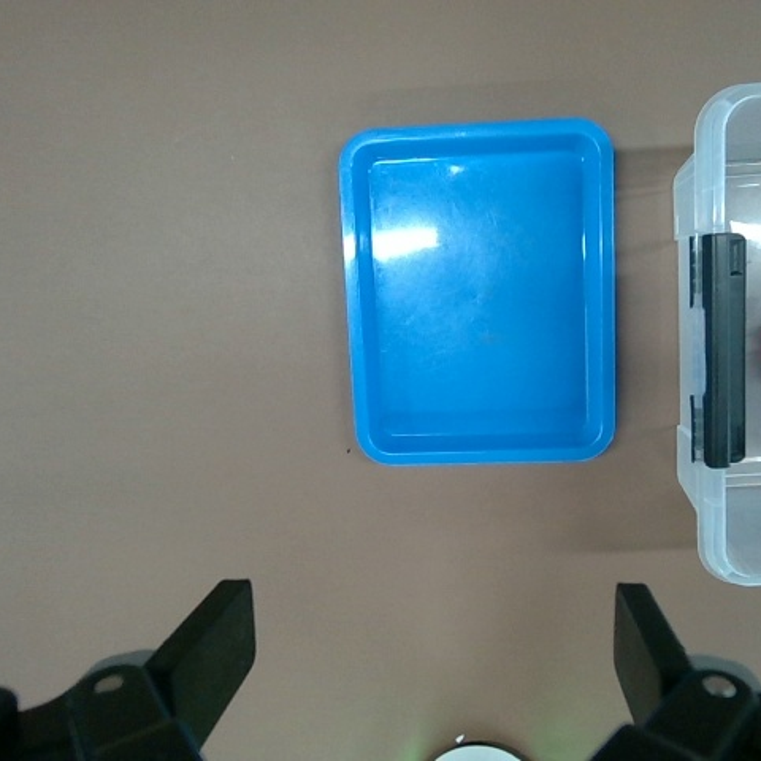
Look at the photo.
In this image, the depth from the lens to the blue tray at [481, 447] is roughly 64.4 centimetres.
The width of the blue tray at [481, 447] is 26.9 centimetres.
